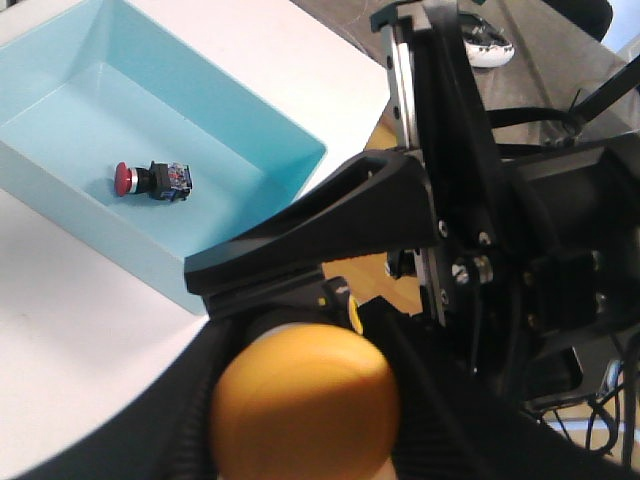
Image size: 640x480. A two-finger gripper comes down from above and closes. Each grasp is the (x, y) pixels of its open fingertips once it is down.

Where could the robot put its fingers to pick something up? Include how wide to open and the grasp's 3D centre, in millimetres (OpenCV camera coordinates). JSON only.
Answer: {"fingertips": [[121, 159], [172, 212]], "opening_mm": 85, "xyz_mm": [-198, -37, 562]}

